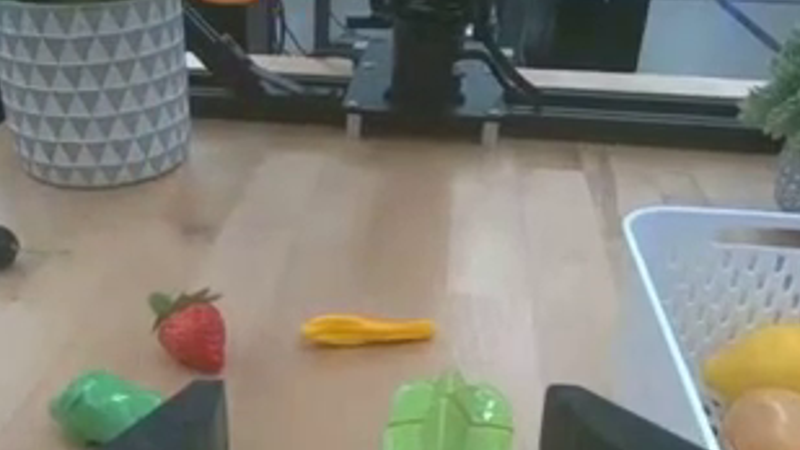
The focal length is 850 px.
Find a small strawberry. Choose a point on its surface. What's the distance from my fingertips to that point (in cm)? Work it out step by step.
Where the fingertips would meet: at (383, 447), depth ≈ 10.9 cm
Small strawberry: at (187, 316), depth ≈ 39.9 cm
Forward = object depth − fingertip depth = 39.9 − 10.9 = 29.0 cm
Right of the fingertips ≈ -6.4 cm
Down from the fingertips ≈ -1.3 cm
Distance = √(forward² + right² + down²) = √(29.0² + (-6.4)² + (-1.3)²) = 29.7 cm
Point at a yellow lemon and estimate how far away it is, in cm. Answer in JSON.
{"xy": [790, 358], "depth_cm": 34.9}
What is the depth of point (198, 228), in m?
0.536
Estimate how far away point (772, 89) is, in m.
0.514
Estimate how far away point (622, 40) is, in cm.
242.9
